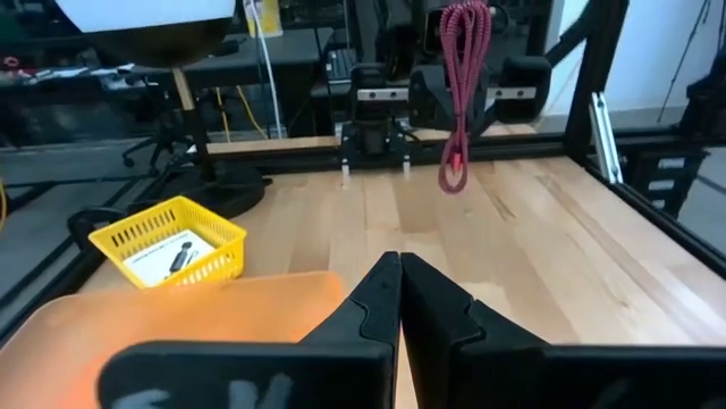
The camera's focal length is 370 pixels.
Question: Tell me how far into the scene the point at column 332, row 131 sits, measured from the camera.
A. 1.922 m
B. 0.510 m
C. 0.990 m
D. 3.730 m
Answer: C

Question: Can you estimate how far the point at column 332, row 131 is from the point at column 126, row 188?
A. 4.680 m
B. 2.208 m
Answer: B

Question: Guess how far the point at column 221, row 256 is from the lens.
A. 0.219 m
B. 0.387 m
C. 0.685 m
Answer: B

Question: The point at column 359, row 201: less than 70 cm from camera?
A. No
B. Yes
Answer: B

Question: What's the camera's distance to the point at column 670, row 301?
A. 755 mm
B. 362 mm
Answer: B

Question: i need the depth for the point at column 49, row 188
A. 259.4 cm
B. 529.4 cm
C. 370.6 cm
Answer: A

